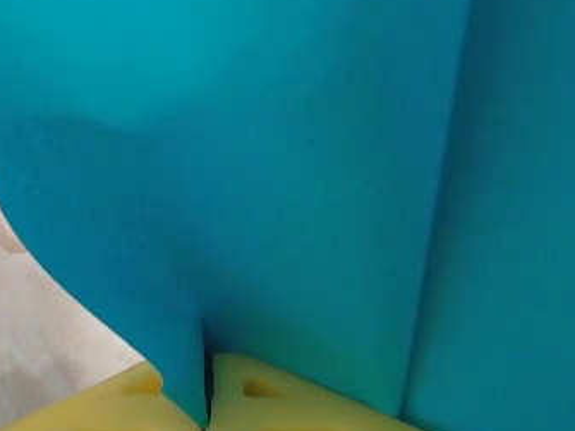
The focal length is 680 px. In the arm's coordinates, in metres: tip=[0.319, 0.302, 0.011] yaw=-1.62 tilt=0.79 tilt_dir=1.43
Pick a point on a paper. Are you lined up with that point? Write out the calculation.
Paper: at (223, 7)
Spot straight below the gripper: (215, 383)
Error right in the image: about 0.006 m
Error up in the image: about 0.054 m
Image right, in the arm's axes = (cos(yaw), sin(yaw)) = (cos(-1.62), sin(-1.62)) = (-0.049, -0.999)
Image up, in the arm's axes = (-sin(yaw), cos(yaw)) = (0.999, -0.049)
Move = error right * image right + error up * image up = 0.006 * (-0.049, -0.999) + 0.054 * (0.999, -0.049) = (0.054, -0.009) m
New position = tip + move = (0.319, 0.302) + (0.054, -0.009) = (0.373, 0.293) m
Distance to move = sqrt(0.054^2 + (-0.009)^2) = 0.055 m
Lined up (within 0.02 m)? 0.055 >= 0.02, so no
